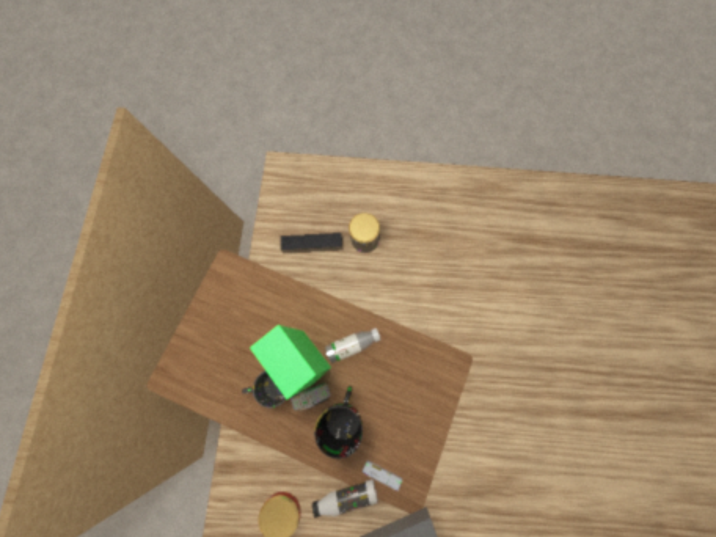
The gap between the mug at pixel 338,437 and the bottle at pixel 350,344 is 0.064 meters.
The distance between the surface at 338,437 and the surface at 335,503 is 0.124 meters.
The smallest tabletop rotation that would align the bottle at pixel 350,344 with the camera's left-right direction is 21°.
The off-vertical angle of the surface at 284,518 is 90°.
